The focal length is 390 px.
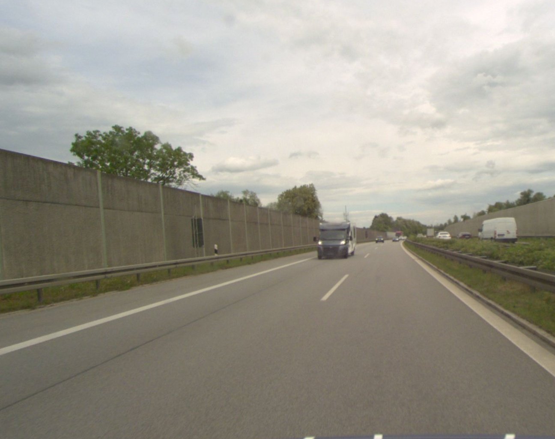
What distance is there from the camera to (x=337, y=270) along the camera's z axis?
59.1ft

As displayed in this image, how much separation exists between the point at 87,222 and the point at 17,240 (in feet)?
9.14

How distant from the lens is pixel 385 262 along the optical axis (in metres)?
21.5

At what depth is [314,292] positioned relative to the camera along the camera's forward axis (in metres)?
11.6

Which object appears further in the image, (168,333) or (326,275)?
(326,275)

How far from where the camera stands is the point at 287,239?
1647 inches

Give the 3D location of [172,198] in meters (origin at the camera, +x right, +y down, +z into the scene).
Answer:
(-4.78, -0.96, 21.57)

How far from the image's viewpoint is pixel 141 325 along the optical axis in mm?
8645

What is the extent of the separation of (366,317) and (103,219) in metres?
12.3

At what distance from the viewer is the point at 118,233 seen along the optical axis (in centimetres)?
1756

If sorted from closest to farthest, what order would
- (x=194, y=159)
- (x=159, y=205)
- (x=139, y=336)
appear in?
(x=139, y=336), (x=159, y=205), (x=194, y=159)

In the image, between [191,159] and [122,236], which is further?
[191,159]

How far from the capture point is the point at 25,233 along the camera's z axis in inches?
542

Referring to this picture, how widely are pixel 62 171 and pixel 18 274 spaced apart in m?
3.72

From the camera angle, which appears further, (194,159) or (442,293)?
(194,159)

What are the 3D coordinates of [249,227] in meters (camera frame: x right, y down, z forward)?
(-1.71, 0.70, 31.39)

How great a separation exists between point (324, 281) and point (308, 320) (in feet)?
21.2

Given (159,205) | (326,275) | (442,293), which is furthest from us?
(159,205)

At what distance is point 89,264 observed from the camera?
15957 mm

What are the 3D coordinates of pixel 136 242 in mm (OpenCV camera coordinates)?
(-5539, 1021, 18603)

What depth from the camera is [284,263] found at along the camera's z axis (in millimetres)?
24659

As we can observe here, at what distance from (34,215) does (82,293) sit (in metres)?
2.81

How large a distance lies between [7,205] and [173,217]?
8.52m
